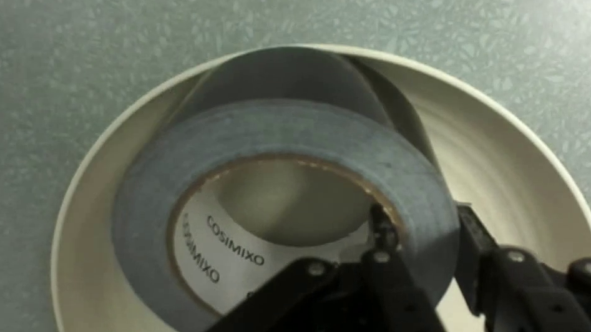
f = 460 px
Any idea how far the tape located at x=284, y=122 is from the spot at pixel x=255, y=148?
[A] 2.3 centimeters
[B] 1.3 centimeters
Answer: [B]
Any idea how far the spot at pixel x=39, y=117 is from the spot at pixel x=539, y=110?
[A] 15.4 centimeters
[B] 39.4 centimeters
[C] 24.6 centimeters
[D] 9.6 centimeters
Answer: [C]
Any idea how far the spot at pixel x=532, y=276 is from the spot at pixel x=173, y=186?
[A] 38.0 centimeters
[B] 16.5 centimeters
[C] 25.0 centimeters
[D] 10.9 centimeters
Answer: [D]
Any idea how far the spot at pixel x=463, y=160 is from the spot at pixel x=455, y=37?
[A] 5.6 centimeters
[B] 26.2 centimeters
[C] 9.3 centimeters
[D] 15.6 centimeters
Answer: [A]
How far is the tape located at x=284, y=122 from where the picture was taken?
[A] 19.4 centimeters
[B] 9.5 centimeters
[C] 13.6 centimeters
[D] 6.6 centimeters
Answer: [C]
